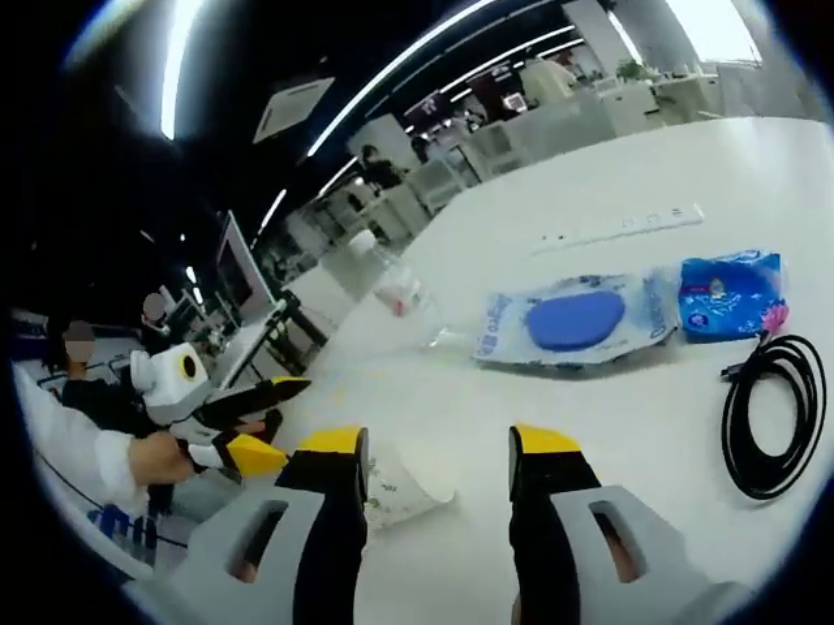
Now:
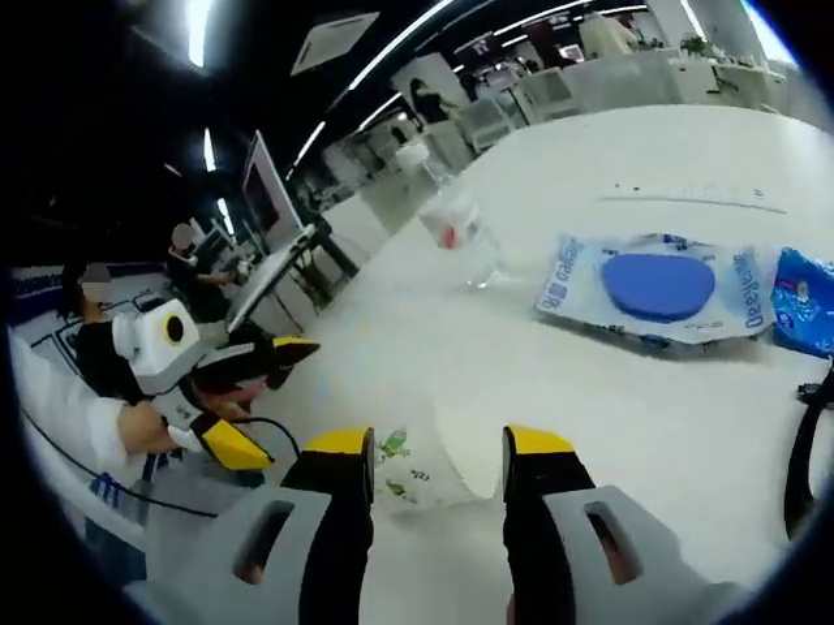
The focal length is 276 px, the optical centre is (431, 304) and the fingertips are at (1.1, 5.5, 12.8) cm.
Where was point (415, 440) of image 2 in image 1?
[383, 465]
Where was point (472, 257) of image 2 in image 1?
[420, 321]
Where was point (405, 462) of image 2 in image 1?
[377, 479]
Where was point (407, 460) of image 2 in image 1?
[378, 477]
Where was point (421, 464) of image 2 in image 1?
[389, 480]
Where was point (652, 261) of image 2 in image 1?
[569, 301]
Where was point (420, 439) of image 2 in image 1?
[387, 464]
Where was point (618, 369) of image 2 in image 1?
[544, 396]
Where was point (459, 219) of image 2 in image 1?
[405, 292]
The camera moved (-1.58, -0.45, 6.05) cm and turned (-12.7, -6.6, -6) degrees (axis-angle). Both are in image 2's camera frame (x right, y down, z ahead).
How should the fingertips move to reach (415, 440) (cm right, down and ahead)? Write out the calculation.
Match in image 1: (383, 465)
Lens distortion: too large to triangulate
Estimated depth ≈ 14.7 cm
Right of the camera ≈ -1.0 cm
Down from the camera ≈ 8.0 cm
Offset = (right, down, depth) − fingertips = (-1.0, 8.0, 14.7) − (1.1, 5.5, 12.8) = (-2.1, 2.5, 1.9) cm
Between the fingers? no
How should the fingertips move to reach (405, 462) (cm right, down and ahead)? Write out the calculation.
Match in image 1: (377, 479)
Lens distortion: too large to triangulate
Estimated depth ≈ 14.1 cm
Right of the camera ≈ -1.5 cm
Down from the camera ≈ 9.2 cm
Offset = (right, down, depth) − fingertips = (-1.5, 9.2, 14.1) − (1.1, 5.5, 12.8) = (-2.6, 3.7, 1.3) cm
Between the fingers? no
